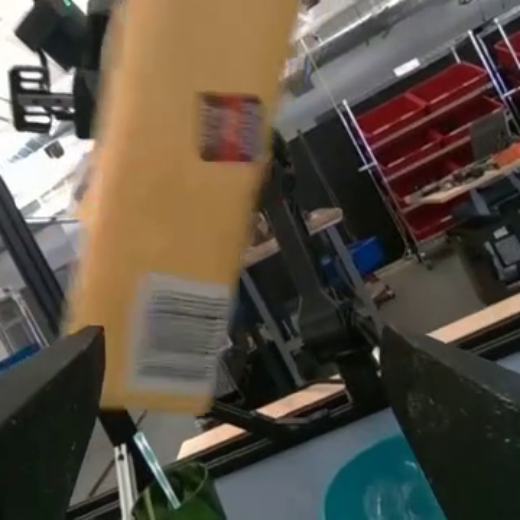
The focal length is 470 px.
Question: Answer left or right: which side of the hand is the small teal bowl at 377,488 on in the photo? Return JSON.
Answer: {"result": "right"}

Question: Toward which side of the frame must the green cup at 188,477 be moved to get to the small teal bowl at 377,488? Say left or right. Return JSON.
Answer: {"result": "right"}

